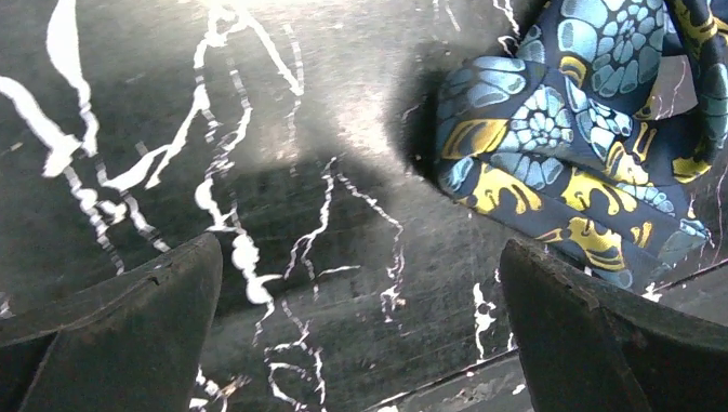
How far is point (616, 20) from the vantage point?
0.17 meters

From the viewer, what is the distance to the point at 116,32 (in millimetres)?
136

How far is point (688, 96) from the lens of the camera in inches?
8.89

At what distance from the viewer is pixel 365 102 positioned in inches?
6.66

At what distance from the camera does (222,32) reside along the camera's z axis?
0.15 meters

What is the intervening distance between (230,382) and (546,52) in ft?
0.57

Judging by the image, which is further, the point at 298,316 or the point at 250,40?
the point at 298,316

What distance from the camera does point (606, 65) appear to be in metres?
0.18

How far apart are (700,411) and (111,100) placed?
0.16 metres

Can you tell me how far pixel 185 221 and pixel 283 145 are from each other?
0.04 m

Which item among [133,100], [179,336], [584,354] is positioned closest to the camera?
[584,354]

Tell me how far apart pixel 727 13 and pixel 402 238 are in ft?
0.57

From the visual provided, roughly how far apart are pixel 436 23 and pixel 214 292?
0.12 m

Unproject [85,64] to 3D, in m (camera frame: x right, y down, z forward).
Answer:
(-0.082, -0.042, 0.136)

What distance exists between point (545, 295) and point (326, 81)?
0.10m

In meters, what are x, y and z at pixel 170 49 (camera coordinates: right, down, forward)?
(-0.060, -0.048, 0.142)

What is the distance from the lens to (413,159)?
18.3 cm

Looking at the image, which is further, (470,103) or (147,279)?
(470,103)

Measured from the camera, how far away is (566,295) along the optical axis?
10.1 centimetres

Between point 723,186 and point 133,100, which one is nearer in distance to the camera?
point 133,100

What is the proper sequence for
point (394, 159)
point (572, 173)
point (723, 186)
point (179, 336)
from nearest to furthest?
1. point (179, 336)
2. point (394, 159)
3. point (572, 173)
4. point (723, 186)

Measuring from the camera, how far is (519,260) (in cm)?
13.2

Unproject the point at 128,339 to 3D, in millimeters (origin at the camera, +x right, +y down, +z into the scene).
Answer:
(-46, 26, 92)
